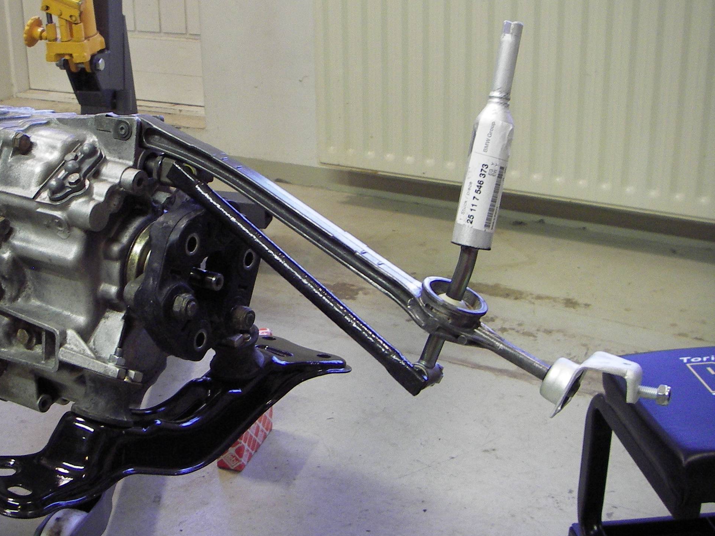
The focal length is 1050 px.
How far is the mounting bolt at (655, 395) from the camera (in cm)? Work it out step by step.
Edge pixels: (638, 394), (671, 394)
Physical size ≈ 2.2 cm
Size in pixels = 671 - 638 = 33 px
Distance = focal length · physical size / size in pixels = 1050 · 2.2 / 33 = 70.0 cm
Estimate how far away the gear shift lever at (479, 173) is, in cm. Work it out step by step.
Edge pixels: (520, 23), (429, 368)
Physical size ≈ 24.1 cm
Size in pixels = √((520 - 429)² + (368 - 23)²) = 357 px
Distance = focal length · physical size / size in pixels = 1050 · 24.1 / 357 = 70.9 cm
